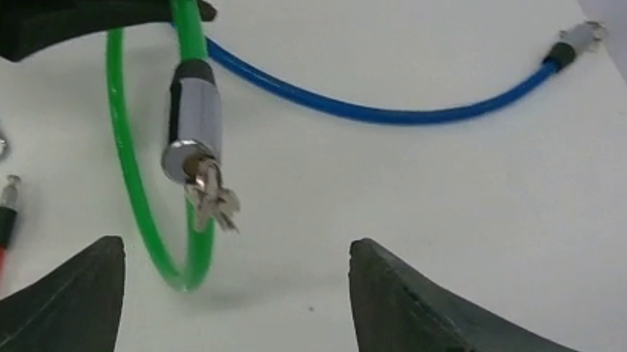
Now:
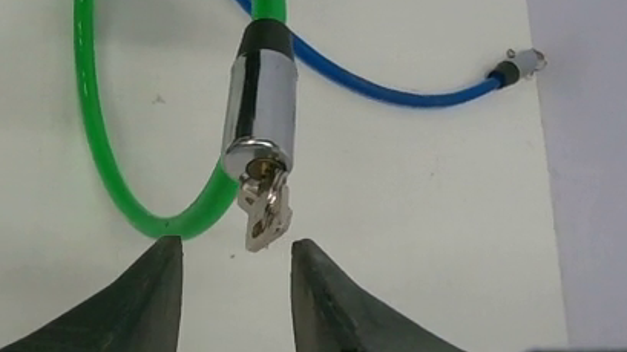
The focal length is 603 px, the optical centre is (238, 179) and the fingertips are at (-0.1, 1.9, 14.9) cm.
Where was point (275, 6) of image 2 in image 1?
[193, 50]
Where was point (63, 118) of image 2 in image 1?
[122, 224]
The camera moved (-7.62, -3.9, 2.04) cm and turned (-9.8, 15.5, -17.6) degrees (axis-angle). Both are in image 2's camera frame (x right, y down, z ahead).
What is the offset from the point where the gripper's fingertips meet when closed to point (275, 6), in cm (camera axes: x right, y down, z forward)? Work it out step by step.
In image 1: (193, 50)
Lens distortion: small
Without the rotation = (193, 50) rotated by (9.8, -15.5, 17.6) degrees = (80, -107)
Disparity in x = 80 − 275 = -195 px
Pixels from centre = 80 − 238 = -158 px
Depth = (focal length × move right − pixels from centre × move ahead) / disparity = (603 × (-7.62) − (-158) × 2.04) / (-195) = (-4594.86 − (-322.32)) / (-195) = -4272.54 / (-195) = 21.9 cm
Right of the camera = (x − centre x) × depth / focal length = (275 − 238) × 21.9 / 603 = 1.3 cm
Down from the camera = (y − centre y) × depth / focal length = (6 − 179) × 21.9 / 603 = -6.3 cm
From the fingertips = (right, down, depth) − fingertips = (1.3, -6.3, 21.9) − (-0.1, 1.9, 14.9) = (1.4, -8.2, 7.0) cm
Between the fingers? no
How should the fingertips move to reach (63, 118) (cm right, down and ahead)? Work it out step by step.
In image 1: (122, 224)
Lens distortion: small
Without the rotation = (122, 224) rotated by (9.8, -15.5, 17.6) degrees = (-53, 53)
Disparity in x = -53 − 63 = -116 px
Pixels from centre = -53 − 238 = -291 px
Depth = (focal length × move right − pixels from centre × move ahead) / disparity = (603 × (-7.62) − (-291) × 2.04) / (-116) = (-4594.86 − (-593.64)) / (-116) = -4001.22 / (-116) = 34.5 cm
Right of the camera = (x − centre x) × depth / focal length = (63 − 238) × 34.5 / 603 = -10.0 cm
Down from the camera = (y − centre y) × depth / focal length = (118 − 179) × 34.5 / 603 = -3.5 cm
From the fingertips = (right, down, depth) − fingertips = (-10.0, -3.5, 34.5) − (-0.1, 1.9, 14.9) = (-9.9, -5.4, 19.6) cm
Between the fingers? no
